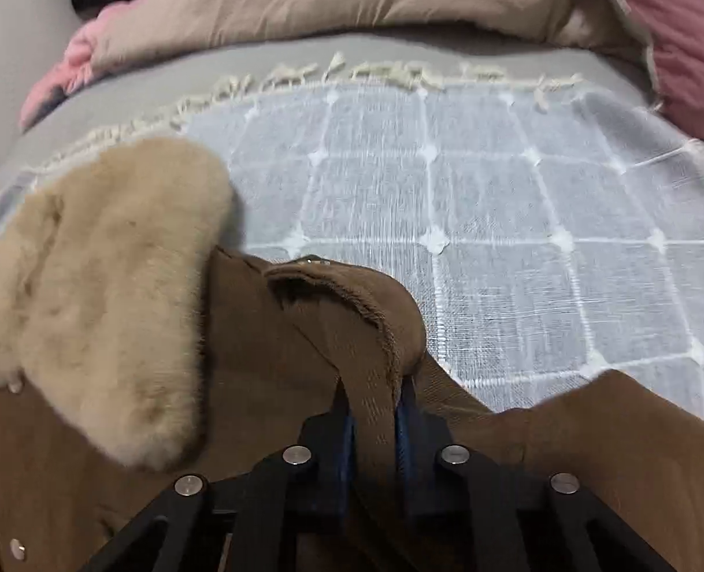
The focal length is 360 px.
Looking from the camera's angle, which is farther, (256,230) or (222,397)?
(256,230)

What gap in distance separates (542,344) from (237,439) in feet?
0.405

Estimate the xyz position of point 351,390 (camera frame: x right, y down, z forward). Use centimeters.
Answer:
(0.0, 3.2, 10.5)

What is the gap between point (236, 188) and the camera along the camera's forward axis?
0.195 meters

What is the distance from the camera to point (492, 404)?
12.0 centimetres

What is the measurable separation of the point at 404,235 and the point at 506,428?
0.323 feet

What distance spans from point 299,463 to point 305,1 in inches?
17.00

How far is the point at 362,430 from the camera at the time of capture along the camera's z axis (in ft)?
0.317

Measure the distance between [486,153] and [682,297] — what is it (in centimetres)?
14.4

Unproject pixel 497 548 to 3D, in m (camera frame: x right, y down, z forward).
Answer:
(0.024, 0.046, 0.046)

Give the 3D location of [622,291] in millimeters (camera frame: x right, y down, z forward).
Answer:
(132, 3, 139)

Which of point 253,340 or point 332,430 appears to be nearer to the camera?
point 332,430

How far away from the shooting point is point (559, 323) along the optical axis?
0.135m

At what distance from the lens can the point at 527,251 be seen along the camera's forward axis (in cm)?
15.5

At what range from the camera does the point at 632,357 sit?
0.122 metres

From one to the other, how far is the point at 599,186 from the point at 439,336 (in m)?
0.146

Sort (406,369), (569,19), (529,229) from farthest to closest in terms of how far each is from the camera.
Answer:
(569,19), (529,229), (406,369)

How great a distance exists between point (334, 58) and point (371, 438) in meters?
0.323

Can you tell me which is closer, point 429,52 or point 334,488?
point 334,488

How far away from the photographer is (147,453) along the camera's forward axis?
0.330 feet

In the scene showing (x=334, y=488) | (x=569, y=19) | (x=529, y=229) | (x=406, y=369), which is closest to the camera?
(x=334, y=488)

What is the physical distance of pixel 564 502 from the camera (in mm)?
53

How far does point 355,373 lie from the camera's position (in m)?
0.108
